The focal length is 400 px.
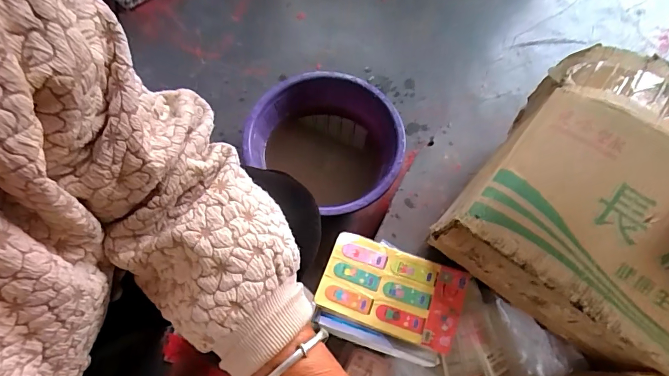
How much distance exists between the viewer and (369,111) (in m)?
0.80

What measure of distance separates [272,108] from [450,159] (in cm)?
35.1

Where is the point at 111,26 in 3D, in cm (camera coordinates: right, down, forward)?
(-11.7, -8.5, 20.8)

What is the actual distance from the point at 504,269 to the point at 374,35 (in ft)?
2.78

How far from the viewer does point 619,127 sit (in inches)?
16.37

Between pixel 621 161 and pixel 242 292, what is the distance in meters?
0.40

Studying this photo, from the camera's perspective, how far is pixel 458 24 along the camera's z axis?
114.2 centimetres

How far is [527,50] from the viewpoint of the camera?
41.87 inches

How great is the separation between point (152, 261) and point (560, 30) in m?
1.25

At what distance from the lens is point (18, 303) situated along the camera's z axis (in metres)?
0.19

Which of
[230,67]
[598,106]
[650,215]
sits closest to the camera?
[650,215]

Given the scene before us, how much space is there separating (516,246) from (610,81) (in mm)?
227

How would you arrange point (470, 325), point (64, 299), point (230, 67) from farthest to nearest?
point (230, 67), point (470, 325), point (64, 299)

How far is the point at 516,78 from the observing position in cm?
100.5

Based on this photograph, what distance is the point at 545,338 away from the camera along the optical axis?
1.689ft

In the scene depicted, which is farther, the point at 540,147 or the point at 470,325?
the point at 470,325

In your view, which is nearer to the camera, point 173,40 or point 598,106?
point 598,106

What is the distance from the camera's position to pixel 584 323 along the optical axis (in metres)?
0.40

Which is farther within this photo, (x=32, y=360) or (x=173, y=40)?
(x=173, y=40)

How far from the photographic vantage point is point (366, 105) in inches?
30.95

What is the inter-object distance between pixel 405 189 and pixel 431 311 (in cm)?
19.6

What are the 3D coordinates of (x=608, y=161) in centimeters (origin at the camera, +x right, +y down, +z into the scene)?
(28.3, -2.8, 40.9)

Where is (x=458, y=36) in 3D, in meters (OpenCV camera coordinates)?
(0.355, -0.434, 1.131)
